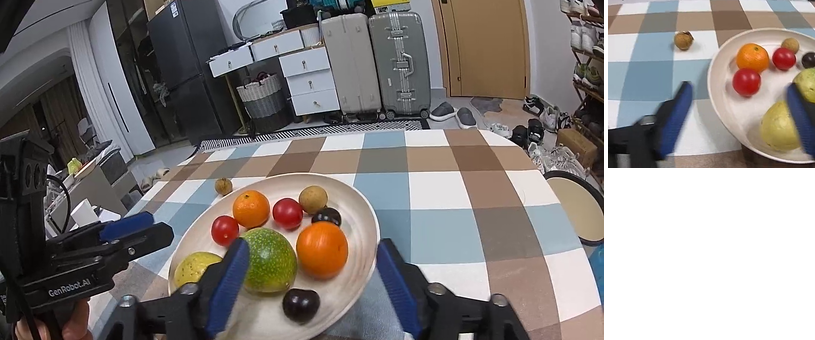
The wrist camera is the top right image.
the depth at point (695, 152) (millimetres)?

169 mm

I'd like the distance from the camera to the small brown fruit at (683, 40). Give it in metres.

0.240 m

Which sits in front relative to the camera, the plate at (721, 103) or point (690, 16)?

the plate at (721, 103)

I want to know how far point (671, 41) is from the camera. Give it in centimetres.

26.6 cm

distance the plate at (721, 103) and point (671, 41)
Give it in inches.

5.4 in

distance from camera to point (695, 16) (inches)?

12.2 in

